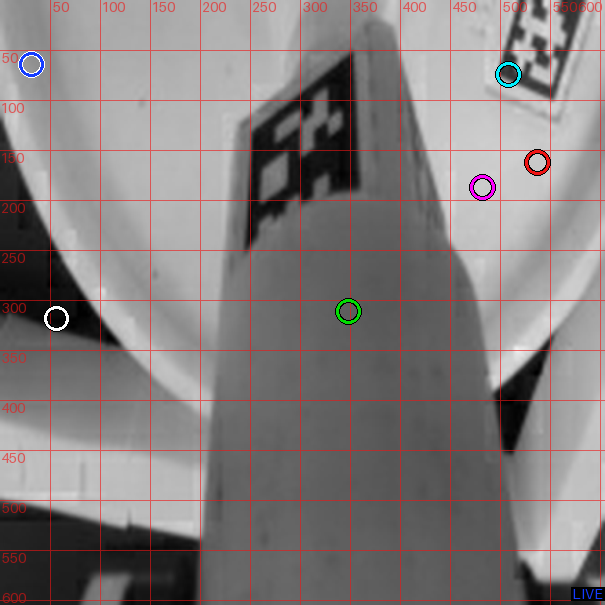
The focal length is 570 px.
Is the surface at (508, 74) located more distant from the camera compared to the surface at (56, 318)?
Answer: no
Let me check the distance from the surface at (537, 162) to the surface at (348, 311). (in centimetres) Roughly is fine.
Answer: 13cm
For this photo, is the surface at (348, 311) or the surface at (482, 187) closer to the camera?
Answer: the surface at (348, 311)
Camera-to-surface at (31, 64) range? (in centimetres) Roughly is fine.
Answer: 17cm
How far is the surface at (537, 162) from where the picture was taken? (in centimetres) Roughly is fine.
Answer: 19cm
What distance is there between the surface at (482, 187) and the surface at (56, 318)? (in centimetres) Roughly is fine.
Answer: 15cm
